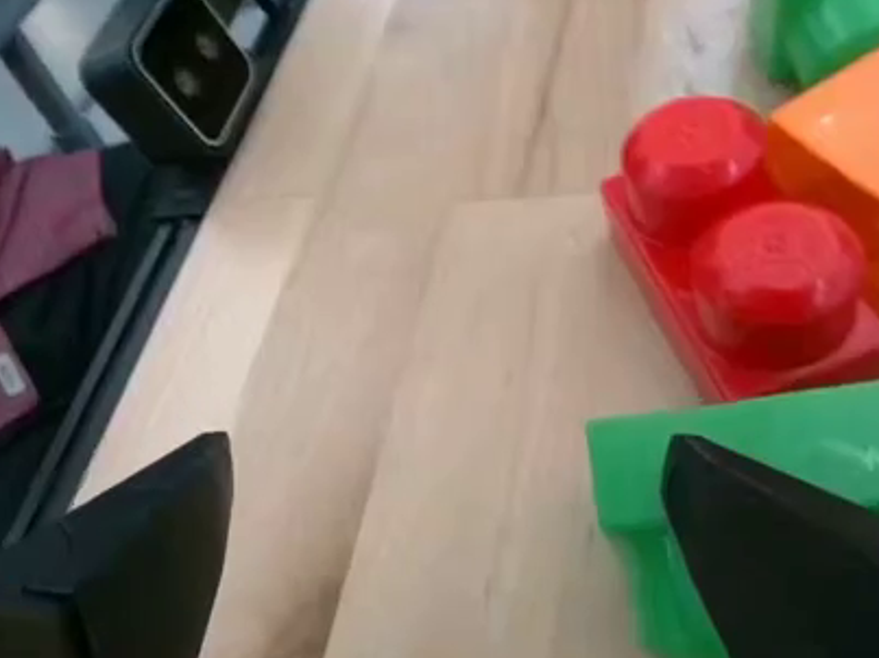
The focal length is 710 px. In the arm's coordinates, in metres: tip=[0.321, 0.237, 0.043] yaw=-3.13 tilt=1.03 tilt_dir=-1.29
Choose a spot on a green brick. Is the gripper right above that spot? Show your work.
Green brick: pixel (858, 441)
Where the gripper would land: (531, 547)
Gap right in the image ≈ 0.056 m
Gap up in the image ≈ 0.000 m
Image right, in the arm's axes = (cos(yaw), sin(yaw)) = (cos(-3.13), sin(-3.13)) = (-1.000, -0.012)
Image up, in the arm's axes = (-sin(yaw), cos(yaw)) = (0.012, -1.000)
Move = gap right × image right + gap up × image up = 0.056 × (-1.000, -0.012) + 0.000 × (0.012, -1.000) = (-0.056, -0.001) m
New position = tip + move = (0.321, 0.237) + (-0.056, -0.001) = (0.265, 0.236) m
Distance to move = √((-0.056)² + (-0.001)²) = 0.056 m
Lined up (within 0.02 m)? 0.056 ≥ 0.02, so no
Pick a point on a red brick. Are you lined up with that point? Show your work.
Red brick: pixel (749, 253)
Where the gripper would land: (531, 547)
Gap right in the image ≈ 0.050 m
Gap up in the image ≈ 0.031 m
Image right, in the arm's axes = (cos(yaw), sin(yaw)) = (cos(-3.13), sin(-3.13)) = (-1.000, -0.012)
Image up, in the arm's axes = (-sin(yaw), cos(yaw)) = (0.012, -1.000)
Move = gap right × image right + gap up × image up = 0.050 × (-1.000, -0.012) + 0.031 × (0.012, -1.000) = (-0.050, -0.032) m
New position = tip + move = (0.321, 0.237) + (-0.050, -0.032) = (0.271, 0.205) m
Distance to move = √((-0.050)² + (-0.032)²) = 0.059 m
Lined up (within 0.02 m)? 0.059 ≥ 0.02, so no
